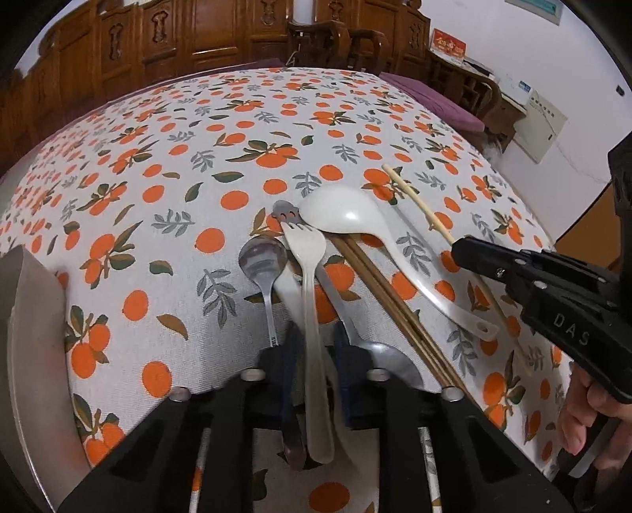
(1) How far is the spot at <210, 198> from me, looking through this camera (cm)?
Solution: about 17.1 centimeters
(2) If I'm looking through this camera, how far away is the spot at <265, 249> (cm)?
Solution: about 15.1 centimeters
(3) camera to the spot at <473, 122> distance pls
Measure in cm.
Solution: about 71.6 centimeters
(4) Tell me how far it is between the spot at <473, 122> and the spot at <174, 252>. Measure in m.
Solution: about 1.122 meters
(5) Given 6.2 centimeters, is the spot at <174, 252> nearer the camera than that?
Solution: nope
